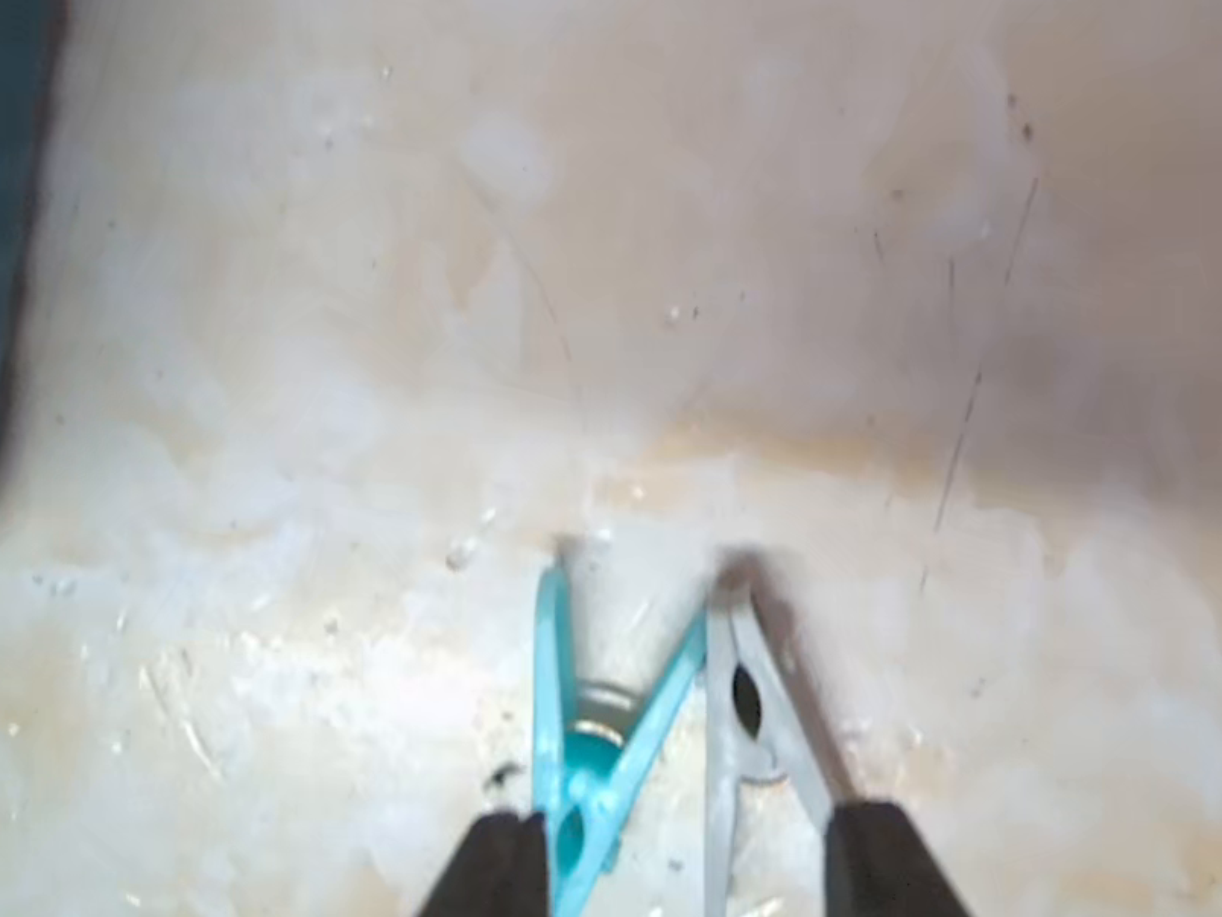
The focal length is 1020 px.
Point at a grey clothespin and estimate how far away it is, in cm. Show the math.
Location: (760, 738)
Endpoints: (709, 763), (824, 764)
Span in pixels = sqrt((824 - 709)**2 + (764 - 763)**2) = 115 px
Physical span ~ 2.0 cm
Depth = focal length * physical span / span in pixels = 1020 * 2.0 / 115 = 17.7 cm
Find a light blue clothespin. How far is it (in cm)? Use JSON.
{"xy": [598, 752], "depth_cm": 17.7}
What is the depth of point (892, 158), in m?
0.17
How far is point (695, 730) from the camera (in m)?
0.18
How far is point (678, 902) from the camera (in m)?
0.18
